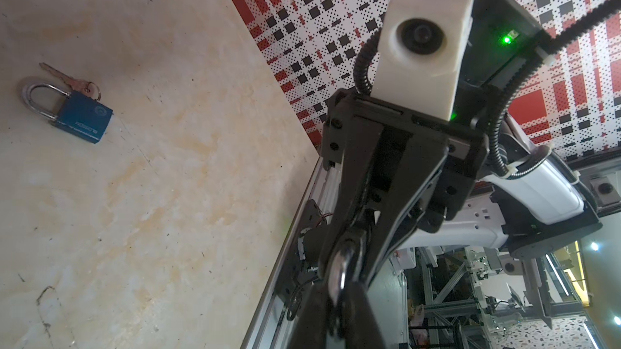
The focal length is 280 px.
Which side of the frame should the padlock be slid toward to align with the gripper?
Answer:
right
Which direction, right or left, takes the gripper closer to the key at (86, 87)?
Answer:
left
